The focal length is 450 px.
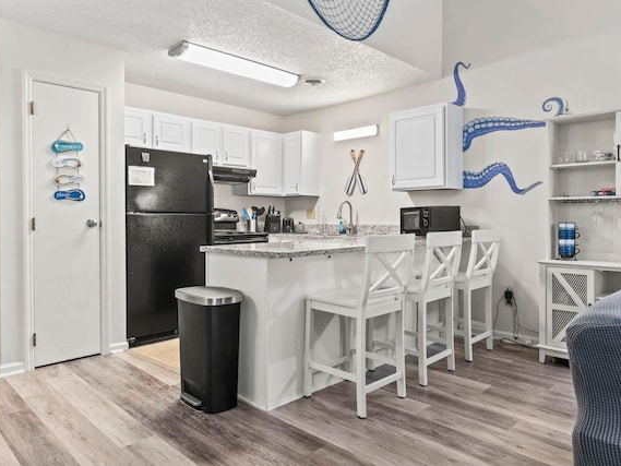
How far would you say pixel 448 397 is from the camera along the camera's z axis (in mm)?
2702

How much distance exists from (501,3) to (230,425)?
4028mm

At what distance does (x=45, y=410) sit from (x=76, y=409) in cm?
17

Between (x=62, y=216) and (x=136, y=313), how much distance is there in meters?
0.99

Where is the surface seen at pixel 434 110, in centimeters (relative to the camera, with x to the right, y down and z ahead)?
(114, -113, 416)

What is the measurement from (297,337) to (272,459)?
2.60ft

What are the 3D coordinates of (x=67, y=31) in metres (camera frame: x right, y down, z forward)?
(-1.76, -1.46, 3.26)

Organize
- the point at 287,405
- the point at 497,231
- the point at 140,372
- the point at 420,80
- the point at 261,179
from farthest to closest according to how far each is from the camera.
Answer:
the point at 261,179
the point at 420,80
the point at 497,231
the point at 140,372
the point at 287,405

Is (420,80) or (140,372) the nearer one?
(140,372)

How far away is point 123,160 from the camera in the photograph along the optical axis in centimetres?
366

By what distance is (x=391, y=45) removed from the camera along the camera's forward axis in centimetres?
382

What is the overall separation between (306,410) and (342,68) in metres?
2.97

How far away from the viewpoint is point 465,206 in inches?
170

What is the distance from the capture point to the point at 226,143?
204 inches

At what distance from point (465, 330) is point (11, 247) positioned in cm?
332

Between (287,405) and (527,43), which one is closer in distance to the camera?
(287,405)

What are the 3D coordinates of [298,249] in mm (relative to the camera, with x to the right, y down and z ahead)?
(-70, 94, 2609)

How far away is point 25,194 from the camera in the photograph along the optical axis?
10.4 feet

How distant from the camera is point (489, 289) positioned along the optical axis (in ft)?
12.2

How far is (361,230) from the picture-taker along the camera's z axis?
5.22 meters

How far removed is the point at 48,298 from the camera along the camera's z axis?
3291mm

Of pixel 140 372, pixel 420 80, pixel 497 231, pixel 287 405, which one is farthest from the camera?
pixel 420 80

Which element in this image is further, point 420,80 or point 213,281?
point 420,80
